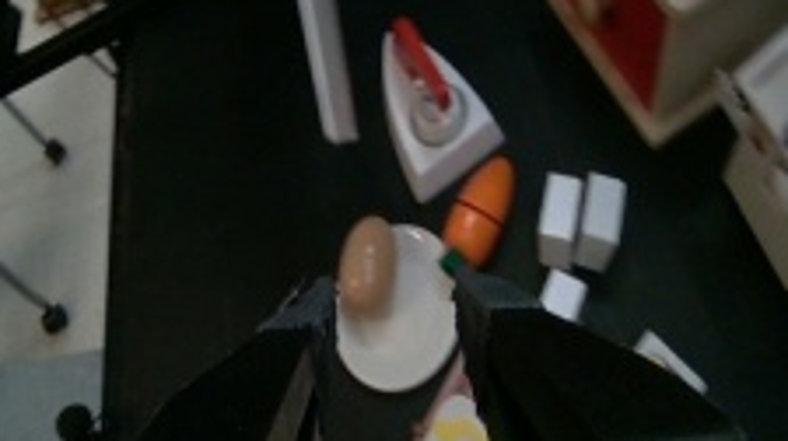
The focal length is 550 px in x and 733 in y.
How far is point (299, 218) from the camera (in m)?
0.48
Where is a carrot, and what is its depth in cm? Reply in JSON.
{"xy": [481, 208], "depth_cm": 39.3}
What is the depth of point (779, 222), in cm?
33.0
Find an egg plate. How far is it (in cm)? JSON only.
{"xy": [397, 344], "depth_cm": 40.7}
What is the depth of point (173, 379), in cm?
46.5
